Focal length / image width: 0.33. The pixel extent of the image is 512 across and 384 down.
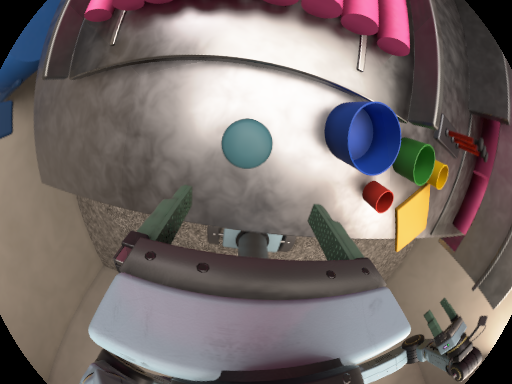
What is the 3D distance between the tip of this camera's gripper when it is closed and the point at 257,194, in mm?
209

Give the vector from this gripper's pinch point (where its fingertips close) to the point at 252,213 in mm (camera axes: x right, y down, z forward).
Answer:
(-6, 37, 228)

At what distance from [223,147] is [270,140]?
7.7 centimetres

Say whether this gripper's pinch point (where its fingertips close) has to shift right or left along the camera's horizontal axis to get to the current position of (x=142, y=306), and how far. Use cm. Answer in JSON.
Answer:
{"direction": "left", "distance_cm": 3.0}

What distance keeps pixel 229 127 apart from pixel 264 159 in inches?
3.07

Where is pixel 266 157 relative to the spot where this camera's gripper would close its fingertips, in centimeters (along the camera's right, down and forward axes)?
(2.0, -6.9, 12.7)

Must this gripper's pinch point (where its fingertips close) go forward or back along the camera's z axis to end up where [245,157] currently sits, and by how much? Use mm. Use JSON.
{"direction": "forward", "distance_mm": 119}

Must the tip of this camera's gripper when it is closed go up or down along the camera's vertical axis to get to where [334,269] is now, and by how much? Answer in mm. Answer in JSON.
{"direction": "down", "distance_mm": 22}

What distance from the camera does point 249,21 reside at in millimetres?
186

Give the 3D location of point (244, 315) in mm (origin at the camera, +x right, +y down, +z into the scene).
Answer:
(-3, 35, 40)

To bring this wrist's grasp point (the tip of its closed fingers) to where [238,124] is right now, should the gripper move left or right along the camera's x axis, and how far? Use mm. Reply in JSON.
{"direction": "left", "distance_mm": 25}

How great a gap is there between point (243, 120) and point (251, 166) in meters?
0.077

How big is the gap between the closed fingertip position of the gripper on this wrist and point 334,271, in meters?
0.100

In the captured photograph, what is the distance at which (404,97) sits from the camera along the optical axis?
23.9 centimetres

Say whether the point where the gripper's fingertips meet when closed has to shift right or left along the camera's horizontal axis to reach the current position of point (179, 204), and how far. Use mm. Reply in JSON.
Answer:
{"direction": "left", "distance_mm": 52}

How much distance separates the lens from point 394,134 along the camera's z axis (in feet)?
0.781

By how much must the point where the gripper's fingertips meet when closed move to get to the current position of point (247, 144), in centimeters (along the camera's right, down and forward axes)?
(-1.1, -8.6, 10.9)

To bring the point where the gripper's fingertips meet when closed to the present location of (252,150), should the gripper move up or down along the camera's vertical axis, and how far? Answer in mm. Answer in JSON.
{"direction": "up", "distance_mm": 77}

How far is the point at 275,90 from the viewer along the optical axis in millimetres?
272

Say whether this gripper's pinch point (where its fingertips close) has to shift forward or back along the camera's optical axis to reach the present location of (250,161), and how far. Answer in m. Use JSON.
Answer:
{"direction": "forward", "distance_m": 0.124}
